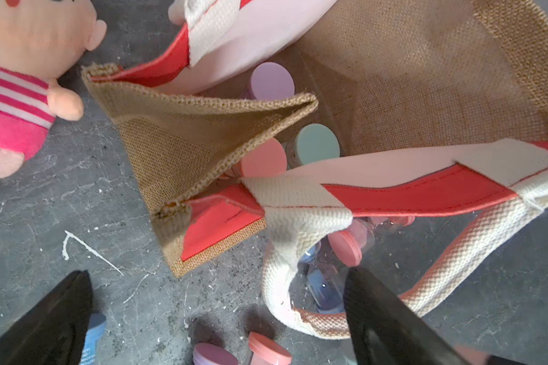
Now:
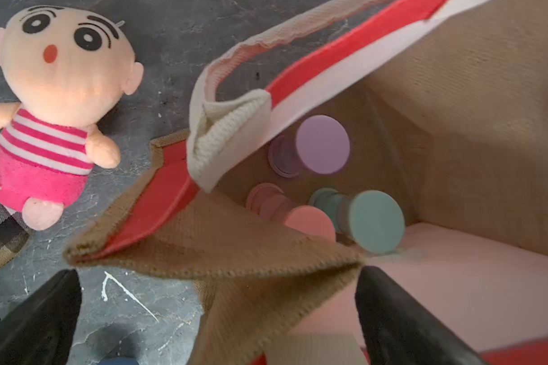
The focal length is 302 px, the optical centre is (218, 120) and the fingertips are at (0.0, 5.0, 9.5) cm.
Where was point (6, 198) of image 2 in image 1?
out of view
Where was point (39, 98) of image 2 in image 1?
[0, 42]
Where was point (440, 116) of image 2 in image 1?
[361, 64]
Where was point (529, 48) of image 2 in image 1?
out of view
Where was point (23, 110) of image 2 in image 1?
out of view
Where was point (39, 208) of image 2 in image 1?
out of view
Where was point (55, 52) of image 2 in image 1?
out of view
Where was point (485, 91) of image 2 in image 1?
[392, 32]
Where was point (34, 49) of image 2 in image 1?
out of view
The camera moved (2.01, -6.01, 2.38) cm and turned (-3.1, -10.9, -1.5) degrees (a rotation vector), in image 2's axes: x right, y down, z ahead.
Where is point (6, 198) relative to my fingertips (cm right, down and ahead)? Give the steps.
In image 1: out of view, so can't triangulate
Estimated depth ≈ 25.4 cm
Right of the camera ≈ -17.9 cm
Down from the camera ≈ 6.2 cm
Offset = (right, down, depth) − fingertips = (-17.9, 6.2, 25.4) − (0.0, 5.0, 9.5) = (-17.9, 1.2, 15.9) cm
Would the fingertips close on that exact spot? no
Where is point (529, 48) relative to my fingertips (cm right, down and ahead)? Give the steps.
In image 1: out of view, so can't triangulate
Estimated depth ≈ 16.5 cm
Right of the camera ≈ 17.1 cm
Down from the camera ≈ -3.7 cm
Offset = (right, down, depth) − fingertips = (17.1, -3.7, 16.5) − (0.0, 5.0, 9.5) = (17.1, -8.7, 7.0) cm
Would the fingertips close on that exact spot? no
